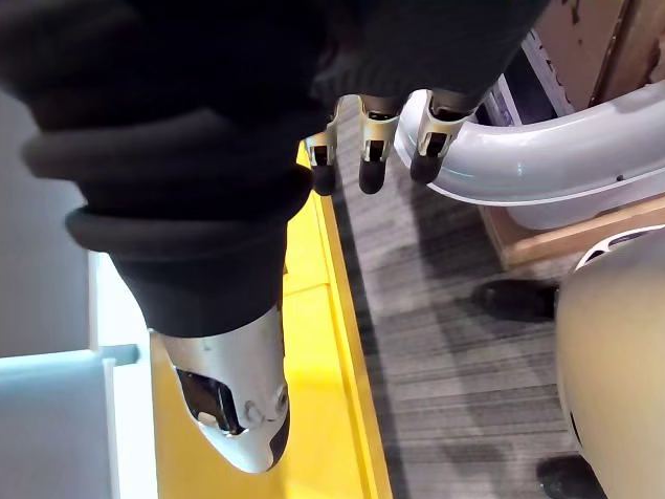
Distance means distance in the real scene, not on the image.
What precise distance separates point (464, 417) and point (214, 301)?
25.08 inches

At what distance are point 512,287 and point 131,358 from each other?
1.01 metres

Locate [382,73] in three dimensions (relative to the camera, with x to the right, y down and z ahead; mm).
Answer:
(11, -38, 71)

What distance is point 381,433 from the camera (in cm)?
63.0

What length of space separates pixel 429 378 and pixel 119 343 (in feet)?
2.83

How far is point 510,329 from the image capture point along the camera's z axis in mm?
556

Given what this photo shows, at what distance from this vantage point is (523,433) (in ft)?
1.71

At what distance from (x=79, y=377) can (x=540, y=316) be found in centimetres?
113.3

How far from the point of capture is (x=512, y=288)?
0.56 meters

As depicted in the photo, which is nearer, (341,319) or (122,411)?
(341,319)

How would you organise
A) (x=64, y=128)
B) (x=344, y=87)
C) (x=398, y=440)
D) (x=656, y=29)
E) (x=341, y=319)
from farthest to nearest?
1. (x=398, y=440)
2. (x=341, y=319)
3. (x=656, y=29)
4. (x=344, y=87)
5. (x=64, y=128)

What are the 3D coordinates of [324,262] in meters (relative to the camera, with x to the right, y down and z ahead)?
(-0.013, 0.022, 0.534)

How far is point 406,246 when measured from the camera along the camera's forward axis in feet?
2.20

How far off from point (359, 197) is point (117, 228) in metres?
0.71

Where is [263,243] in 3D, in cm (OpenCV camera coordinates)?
(-1.4, -0.1, 6.6)

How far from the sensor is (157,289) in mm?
63

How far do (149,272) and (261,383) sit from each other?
0.04 metres

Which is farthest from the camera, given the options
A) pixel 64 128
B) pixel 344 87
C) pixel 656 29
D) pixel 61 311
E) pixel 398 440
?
pixel 61 311

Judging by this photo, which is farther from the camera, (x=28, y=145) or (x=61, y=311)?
(x=61, y=311)

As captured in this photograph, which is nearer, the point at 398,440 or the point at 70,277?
the point at 398,440

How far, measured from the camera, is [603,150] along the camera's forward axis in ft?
0.59

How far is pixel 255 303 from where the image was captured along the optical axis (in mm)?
71

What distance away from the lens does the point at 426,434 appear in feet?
1.94
